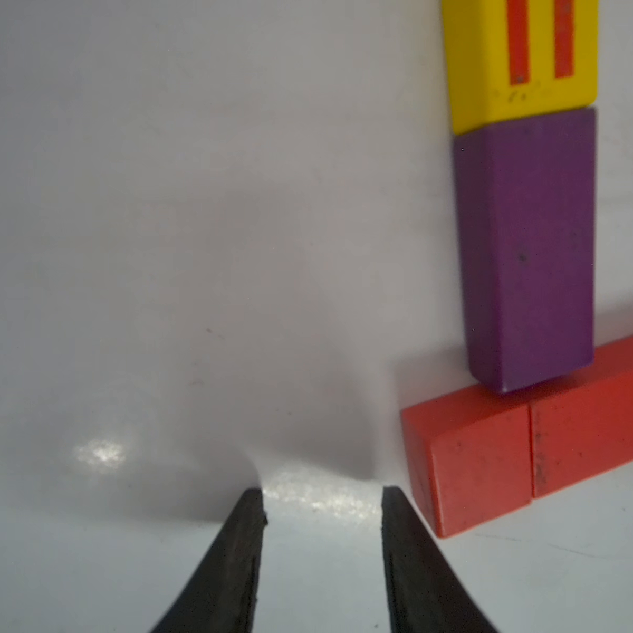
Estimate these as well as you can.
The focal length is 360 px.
1. How far left or right of the fingertips is the red corner block at pixel [467, 431]? (Unit: centimeters)
Should be 4 centimeters right.
2. From where the fingers are now, what move reaches the yellow block at pixel [551, 29]? Give all three directions. (Unit: centimeters)
To get to the yellow block at pixel [551, 29]: 5 centimeters right, 10 centimeters up and 3 centimeters forward.
3. How far are the tips of the gripper jaws from the purple block at pixel [526, 161]? (Unit: centimeters)
Distance is 9 centimeters.
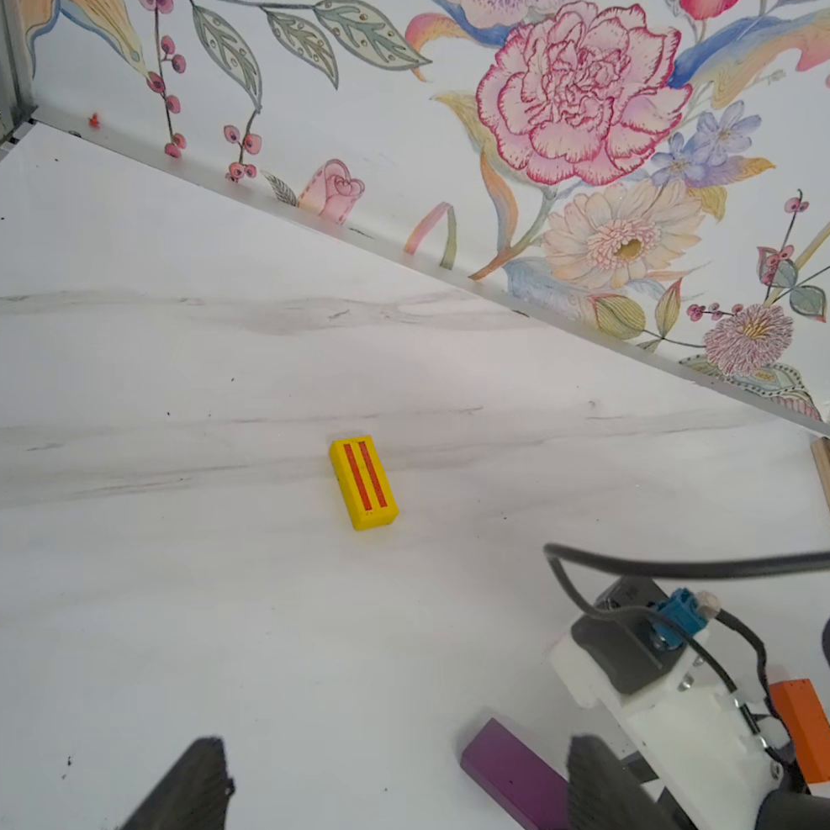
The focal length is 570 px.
4. How far left or right of the fingertips is the yellow block at pixel [364, 483]? (Unit: centimeters)
Should be 2 centimeters left.
5. How far are the tips of the gripper jaws from the purple block at pixel [504, 767]? (Unit: centimeters)
Distance is 25 centimeters.
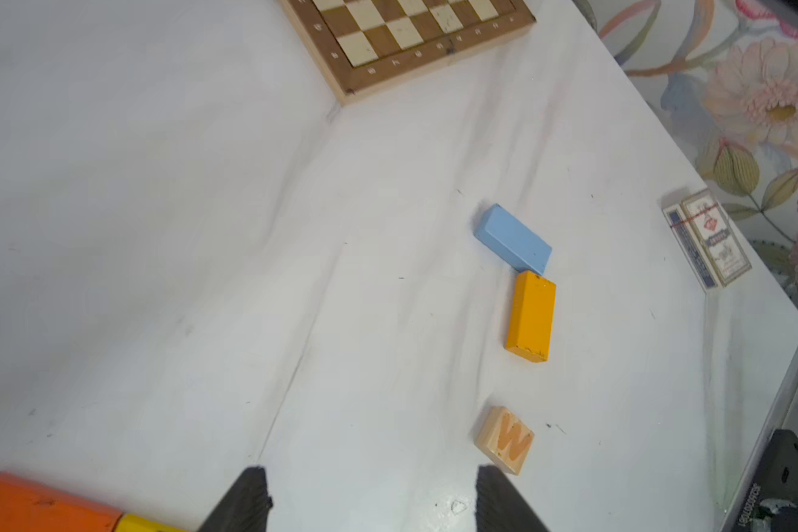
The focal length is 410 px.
6. How far left or right of the fingertips is the orange block at pixel [25, 528]? (Unit: centimeters)
Should be 15 centimeters left.
7. How far are the tips of the gripper jaws from the yellow block at pixel [533, 304]? (Unit: centimeters)
Distance is 25 centimeters.
